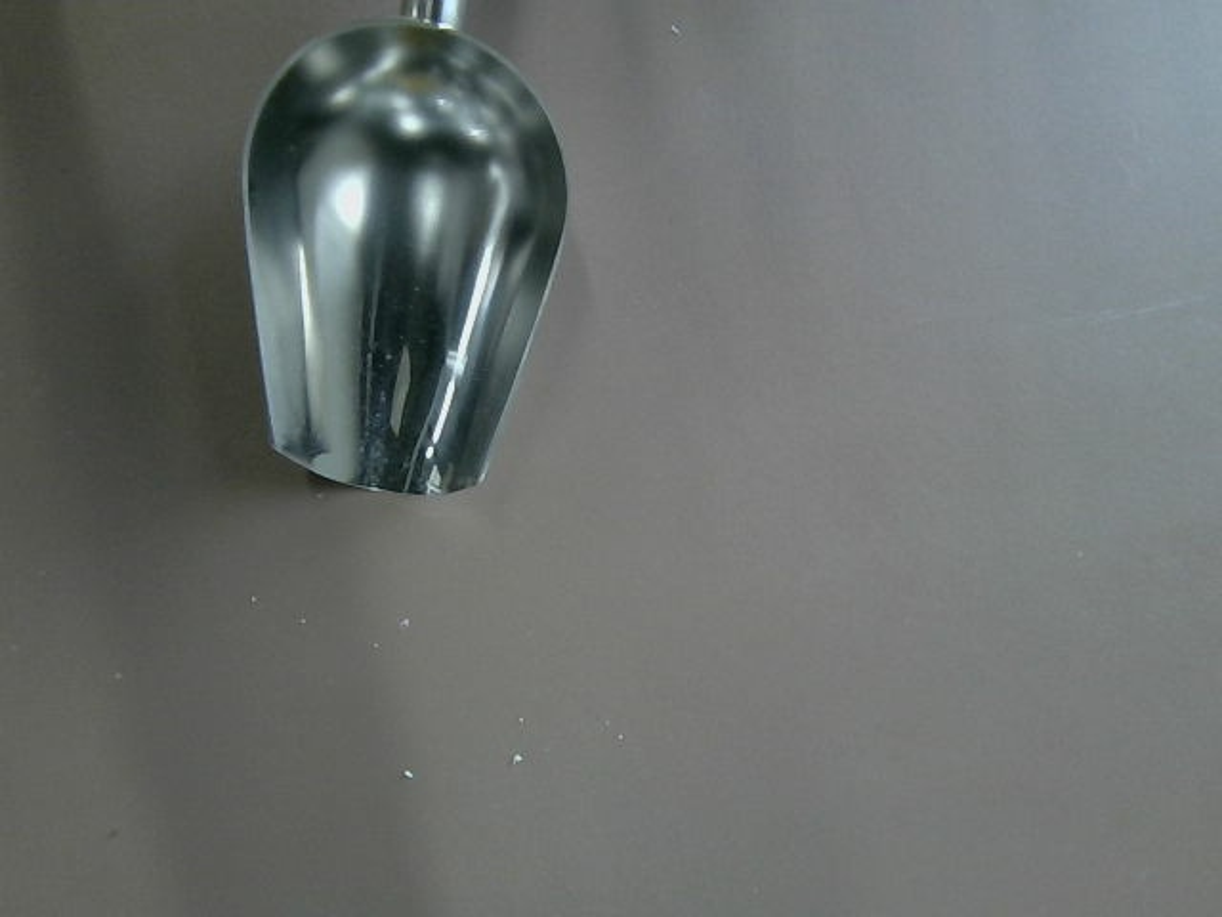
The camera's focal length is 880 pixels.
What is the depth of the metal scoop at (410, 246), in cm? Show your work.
Actual span: about 9.4 cm
Endpoints: (249, 246), (558, 246)
Span in pixels = 558 - 249 = 309 px
Distance from the camera = focal length * actual span / span in pixels = 880 * 9.4 / 309 = 26.8 cm
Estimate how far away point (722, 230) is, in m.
0.31
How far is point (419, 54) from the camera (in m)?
0.26
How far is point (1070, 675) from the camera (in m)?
0.33
